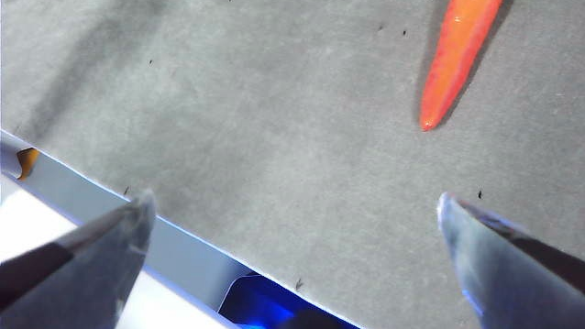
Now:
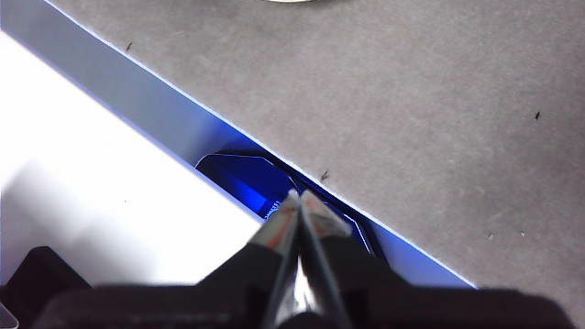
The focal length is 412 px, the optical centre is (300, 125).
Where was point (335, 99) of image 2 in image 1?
[299, 207]
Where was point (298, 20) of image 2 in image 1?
[261, 143]
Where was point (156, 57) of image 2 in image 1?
[148, 195]
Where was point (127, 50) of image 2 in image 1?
[125, 194]
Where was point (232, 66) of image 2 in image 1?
[210, 192]
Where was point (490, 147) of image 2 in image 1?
hidden
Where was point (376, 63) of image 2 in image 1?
[330, 169]
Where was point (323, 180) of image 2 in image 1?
[298, 288]
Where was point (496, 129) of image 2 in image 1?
hidden
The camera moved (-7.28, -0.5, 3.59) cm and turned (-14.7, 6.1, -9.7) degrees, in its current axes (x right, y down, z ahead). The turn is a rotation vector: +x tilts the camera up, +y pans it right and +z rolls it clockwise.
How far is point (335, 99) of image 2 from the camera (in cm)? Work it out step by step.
Same point in image 1: (299, 207)
Lens distortion: small
Corrected for the turn = (299, 207) rotated by (14.7, -6.1, 9.7) degrees = (251, 96)
Disparity in x = 251 − 335 = -84 px
Pixels from centre = 251 − 300 = -49 px
Depth = (focal length × move right − pixels from centre × move ahead) / disparity = (412 × (-7.28) − (-49) × 3.59) / (-84) = (-2999.36 − (-175.91)) / (-84) = -2823.45 / (-84) = 33.6 cm
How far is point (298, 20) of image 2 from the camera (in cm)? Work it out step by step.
Same point in image 1: (261, 143)
Lens distortion: small
Corrected for the turn = (261, 143) rotated by (14.7, -6.1, 9.7) degrees = (221, 25)
Disparity in x = 221 − 298 = -77 px
Pixels from centre = 221 − 300 = -79 px
Depth = (focal length × move right − pixels from centre × move ahead) / disparity = (412 × (-7.28) − (-79) × 3.59) / (-77) = (-2999.36 − (-283.61)) / (-77) = -2715.75 / (-77) = 35.3 cm
